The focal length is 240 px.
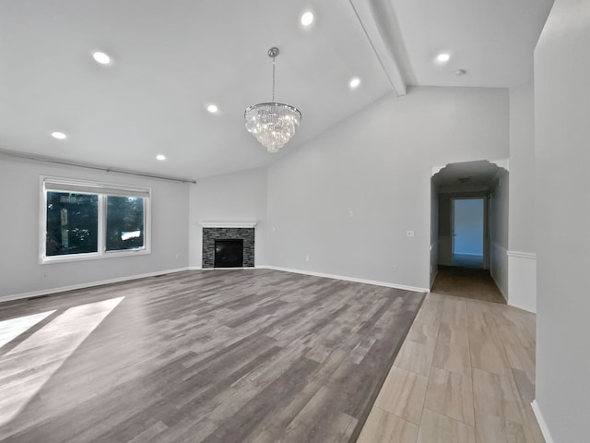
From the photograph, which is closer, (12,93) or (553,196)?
(553,196)

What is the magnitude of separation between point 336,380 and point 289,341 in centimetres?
77

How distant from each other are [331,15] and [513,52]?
2.38 m

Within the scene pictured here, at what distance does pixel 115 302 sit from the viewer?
4.07 metres

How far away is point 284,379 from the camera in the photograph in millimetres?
2072

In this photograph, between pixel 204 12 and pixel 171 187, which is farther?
pixel 171 187

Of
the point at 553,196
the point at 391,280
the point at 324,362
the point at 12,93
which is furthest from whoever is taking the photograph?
the point at 391,280

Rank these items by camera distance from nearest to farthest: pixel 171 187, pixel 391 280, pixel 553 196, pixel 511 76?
pixel 553 196, pixel 511 76, pixel 391 280, pixel 171 187

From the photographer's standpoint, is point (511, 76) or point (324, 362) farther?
point (511, 76)

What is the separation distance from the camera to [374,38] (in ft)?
10.6

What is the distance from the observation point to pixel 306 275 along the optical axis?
6062 millimetres

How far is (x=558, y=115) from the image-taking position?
1382 mm

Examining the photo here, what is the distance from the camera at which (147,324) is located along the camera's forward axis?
3174mm

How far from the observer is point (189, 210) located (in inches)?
274

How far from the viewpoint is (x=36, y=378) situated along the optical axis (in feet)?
6.86

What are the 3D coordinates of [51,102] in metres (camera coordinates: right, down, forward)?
(-3.25, -1.58, 3.26)

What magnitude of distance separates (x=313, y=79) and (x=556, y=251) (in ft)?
12.8

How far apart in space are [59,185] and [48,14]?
350 centimetres

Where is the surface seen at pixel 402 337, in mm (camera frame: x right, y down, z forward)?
(1245, 1342, 2828)

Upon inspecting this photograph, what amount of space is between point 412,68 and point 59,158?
6.52m

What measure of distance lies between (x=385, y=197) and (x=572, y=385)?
4.10m

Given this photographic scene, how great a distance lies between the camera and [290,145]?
624 cm

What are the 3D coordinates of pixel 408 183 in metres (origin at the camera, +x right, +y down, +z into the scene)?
(2.23, -0.75, 4.78)
